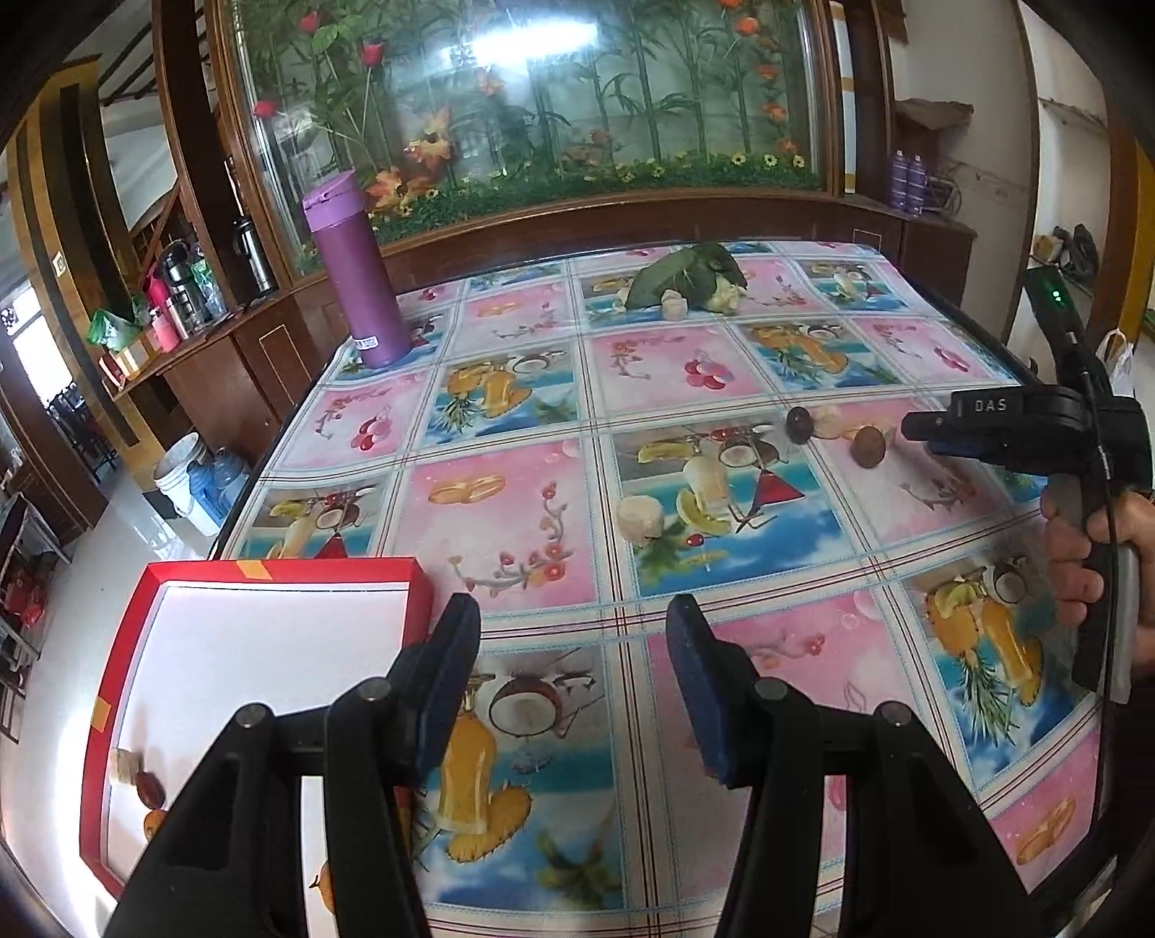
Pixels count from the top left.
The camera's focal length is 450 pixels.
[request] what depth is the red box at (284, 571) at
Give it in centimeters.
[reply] 22.4 cm or so.
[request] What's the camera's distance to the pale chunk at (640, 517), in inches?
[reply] 9.2 in or so.
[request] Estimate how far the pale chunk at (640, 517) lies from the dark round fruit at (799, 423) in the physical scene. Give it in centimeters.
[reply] 13.0 cm
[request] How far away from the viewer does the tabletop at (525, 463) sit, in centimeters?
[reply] 29.6 cm, roughly.
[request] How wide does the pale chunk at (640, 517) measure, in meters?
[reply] I'd put it at 0.027 m.
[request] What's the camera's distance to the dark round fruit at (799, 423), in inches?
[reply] It's 10.4 in away.
